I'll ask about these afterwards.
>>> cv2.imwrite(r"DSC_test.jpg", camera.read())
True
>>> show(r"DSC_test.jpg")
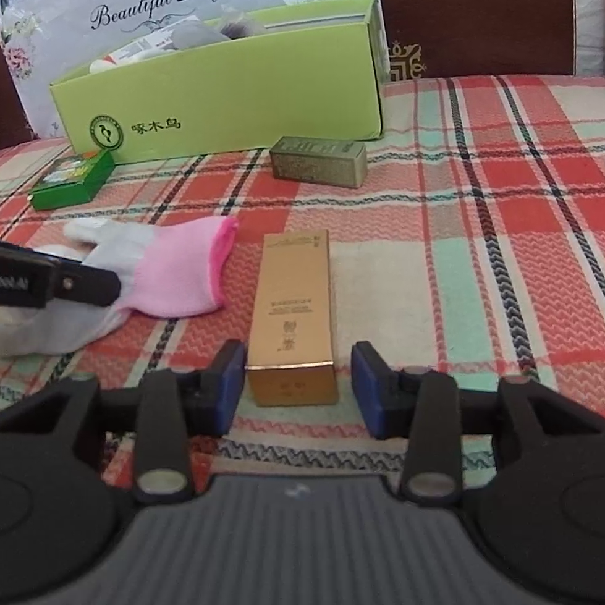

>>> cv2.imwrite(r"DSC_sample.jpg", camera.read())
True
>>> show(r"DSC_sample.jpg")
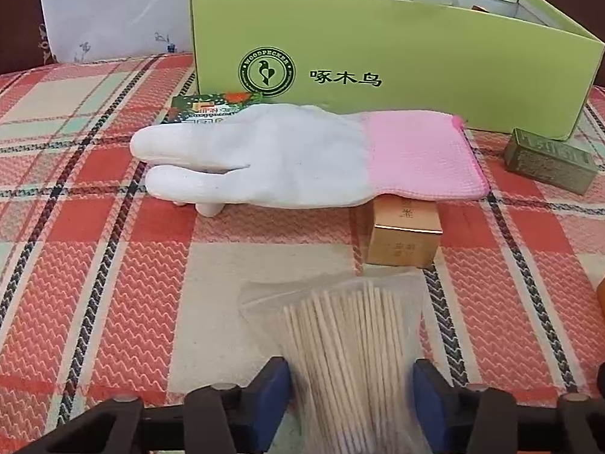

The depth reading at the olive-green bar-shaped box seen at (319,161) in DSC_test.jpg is 28.8 cm.
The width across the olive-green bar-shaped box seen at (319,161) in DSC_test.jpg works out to 2.9 cm.
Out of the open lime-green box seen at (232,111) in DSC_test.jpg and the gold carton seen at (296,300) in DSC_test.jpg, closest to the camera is the gold carton.
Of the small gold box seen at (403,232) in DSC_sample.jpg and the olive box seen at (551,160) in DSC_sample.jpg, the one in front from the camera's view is the small gold box.
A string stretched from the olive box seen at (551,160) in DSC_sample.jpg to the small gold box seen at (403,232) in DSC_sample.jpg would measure 13.9 cm.
